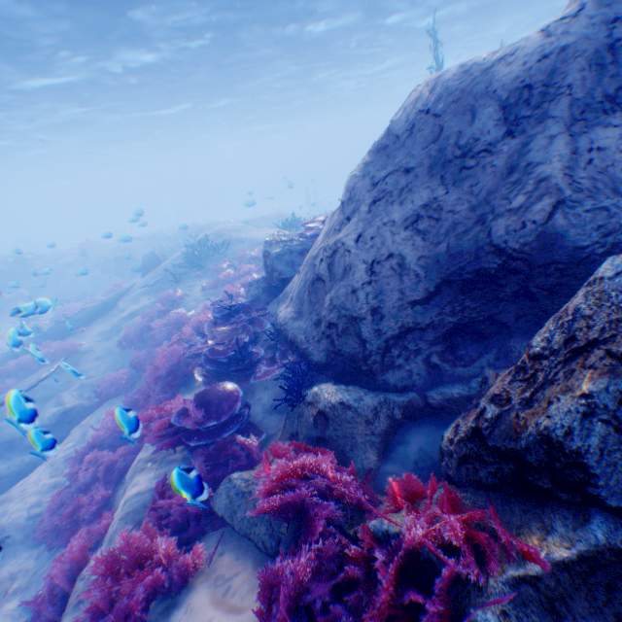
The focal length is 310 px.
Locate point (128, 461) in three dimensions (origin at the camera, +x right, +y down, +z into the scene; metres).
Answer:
(-4.05, 3.34, 6.92)

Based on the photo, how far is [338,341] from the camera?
16.4ft

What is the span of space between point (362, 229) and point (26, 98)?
87.0ft

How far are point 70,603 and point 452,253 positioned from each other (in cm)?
681

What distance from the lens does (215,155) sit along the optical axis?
7594 centimetres

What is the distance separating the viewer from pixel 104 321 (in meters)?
15.4

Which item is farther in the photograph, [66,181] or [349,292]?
[66,181]

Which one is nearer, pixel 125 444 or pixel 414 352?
pixel 414 352

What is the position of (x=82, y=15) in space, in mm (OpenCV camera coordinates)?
(-9274, -11991, 12602)

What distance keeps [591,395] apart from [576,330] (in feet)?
1.65

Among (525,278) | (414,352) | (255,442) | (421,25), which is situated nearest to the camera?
(525,278)

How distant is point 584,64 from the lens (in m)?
3.47

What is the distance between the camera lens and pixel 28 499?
7.76m

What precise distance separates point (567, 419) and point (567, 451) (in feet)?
0.69

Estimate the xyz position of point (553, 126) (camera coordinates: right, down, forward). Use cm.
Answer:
(274, -208, 352)

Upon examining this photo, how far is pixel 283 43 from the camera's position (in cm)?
1941

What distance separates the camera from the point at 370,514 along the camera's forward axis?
115 inches

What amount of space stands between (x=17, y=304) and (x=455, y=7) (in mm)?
34930

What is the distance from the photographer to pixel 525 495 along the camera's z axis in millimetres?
2428

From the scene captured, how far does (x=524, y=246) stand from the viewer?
3398mm

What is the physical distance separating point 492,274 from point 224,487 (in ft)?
14.5

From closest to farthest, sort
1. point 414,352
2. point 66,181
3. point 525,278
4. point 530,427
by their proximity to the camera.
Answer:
point 530,427, point 525,278, point 414,352, point 66,181

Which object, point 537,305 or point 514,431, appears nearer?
point 514,431
